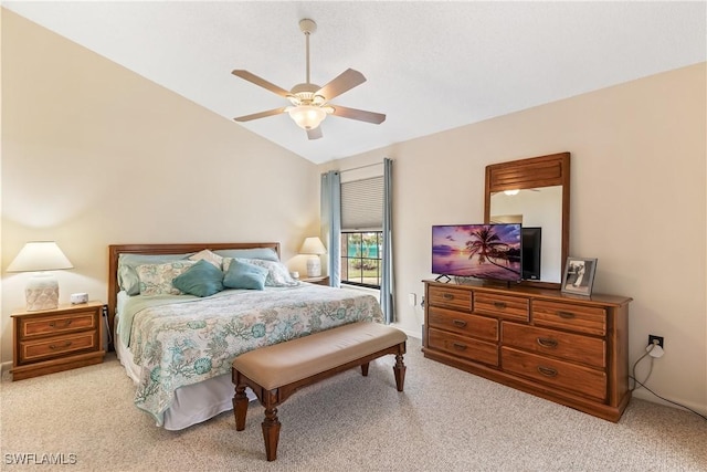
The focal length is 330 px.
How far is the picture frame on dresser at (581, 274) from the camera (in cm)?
270.7
